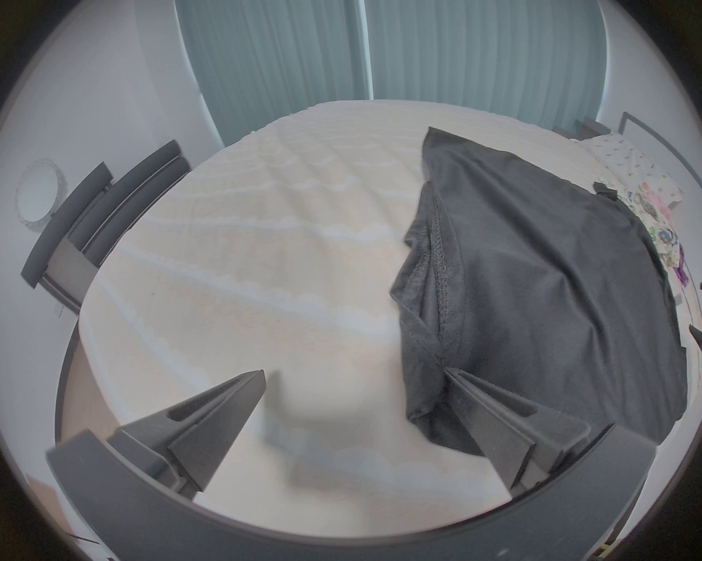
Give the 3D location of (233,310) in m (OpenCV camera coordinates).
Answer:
(-0.089, 0.023, 0.129)

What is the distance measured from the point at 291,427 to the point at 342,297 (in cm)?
8.5

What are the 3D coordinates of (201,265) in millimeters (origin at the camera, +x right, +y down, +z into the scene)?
(-153, -15, 164)

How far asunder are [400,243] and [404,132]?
0.349 metres

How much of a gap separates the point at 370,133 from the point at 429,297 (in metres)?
0.391

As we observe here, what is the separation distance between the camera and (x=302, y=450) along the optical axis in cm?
7.6

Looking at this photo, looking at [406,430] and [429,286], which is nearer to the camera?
[406,430]

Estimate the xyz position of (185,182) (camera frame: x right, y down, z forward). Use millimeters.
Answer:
(-392, -232, 329)

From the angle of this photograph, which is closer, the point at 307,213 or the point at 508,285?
the point at 508,285

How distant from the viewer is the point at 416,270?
12.4cm

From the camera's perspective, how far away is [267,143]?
1.281 feet

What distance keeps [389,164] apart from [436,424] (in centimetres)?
28.1

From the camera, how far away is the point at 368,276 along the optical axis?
0.134m

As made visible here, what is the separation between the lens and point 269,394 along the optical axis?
95mm

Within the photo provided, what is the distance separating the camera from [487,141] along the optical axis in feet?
1.002

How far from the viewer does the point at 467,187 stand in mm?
181

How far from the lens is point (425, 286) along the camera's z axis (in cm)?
11.5

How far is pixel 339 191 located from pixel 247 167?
249 mm

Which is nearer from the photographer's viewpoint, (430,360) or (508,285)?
(430,360)

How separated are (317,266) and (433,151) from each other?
25.7 centimetres

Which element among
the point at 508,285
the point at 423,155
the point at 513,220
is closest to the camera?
the point at 508,285

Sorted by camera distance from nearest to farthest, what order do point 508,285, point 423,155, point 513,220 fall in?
point 508,285
point 513,220
point 423,155

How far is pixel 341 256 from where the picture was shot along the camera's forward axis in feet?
0.482
